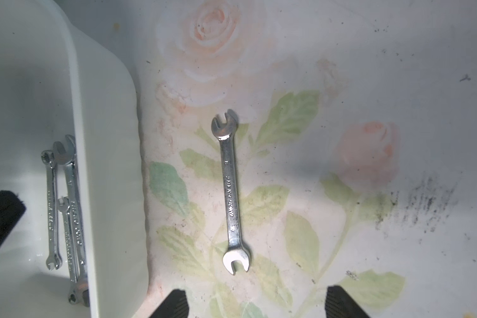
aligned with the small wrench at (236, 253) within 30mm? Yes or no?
no
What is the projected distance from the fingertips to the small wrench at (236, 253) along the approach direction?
6.8cm
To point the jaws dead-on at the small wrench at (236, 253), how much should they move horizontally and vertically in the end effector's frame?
1.1cm to the left, 4.8cm down
